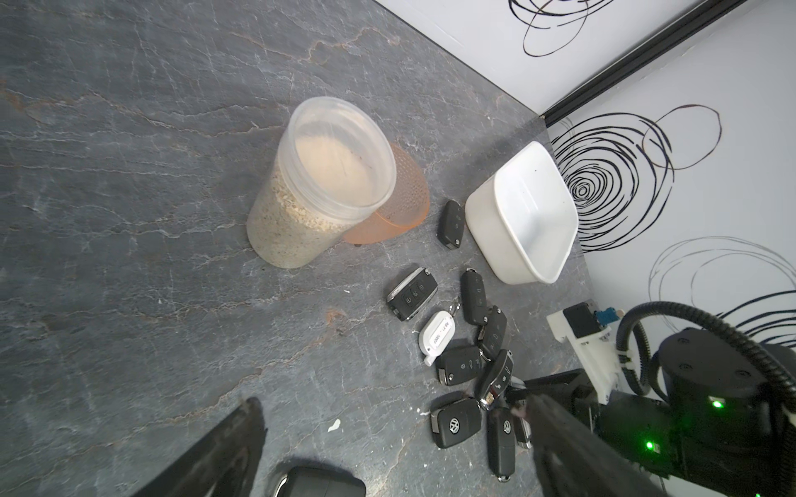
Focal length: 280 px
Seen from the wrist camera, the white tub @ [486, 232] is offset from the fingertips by 12.5 centimetres right.
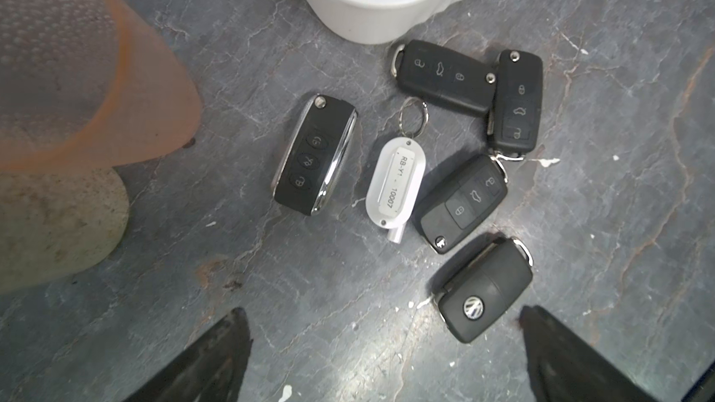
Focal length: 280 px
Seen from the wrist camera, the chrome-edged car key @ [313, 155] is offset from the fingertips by 4.0 centimetres left.
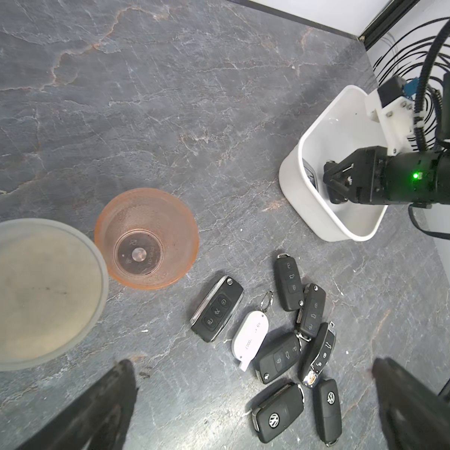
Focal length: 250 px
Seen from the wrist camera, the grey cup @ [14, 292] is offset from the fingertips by 10.9 centimetres left.
